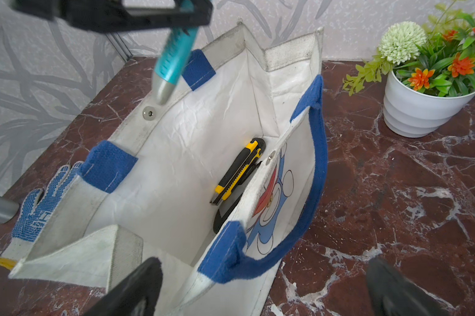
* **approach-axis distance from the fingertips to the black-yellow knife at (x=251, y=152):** 12 inches
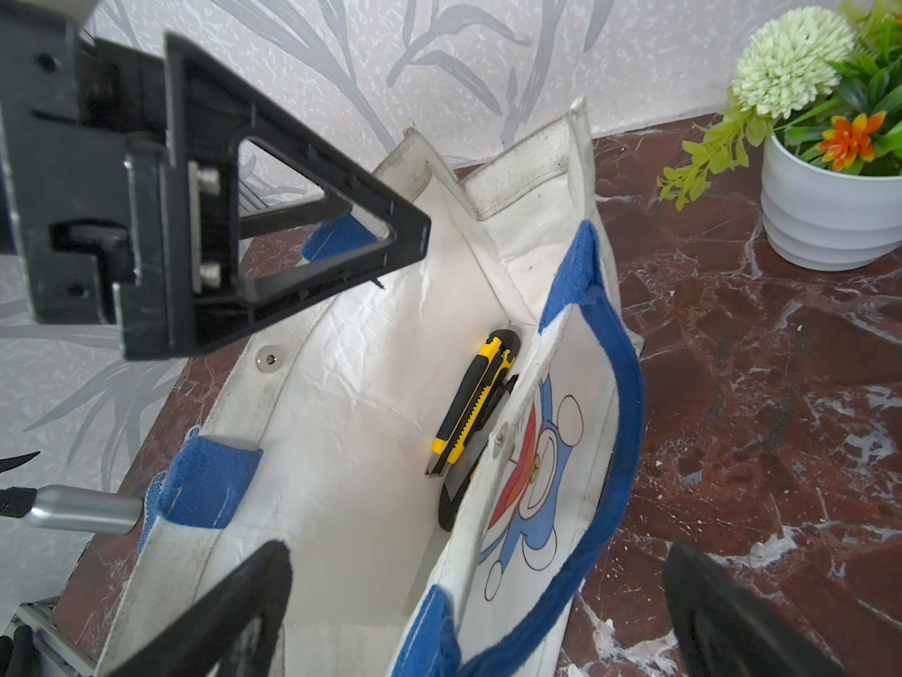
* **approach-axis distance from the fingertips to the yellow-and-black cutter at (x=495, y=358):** 11 inches
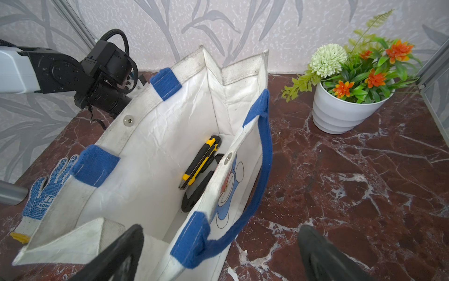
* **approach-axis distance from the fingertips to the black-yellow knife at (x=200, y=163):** 10 inches
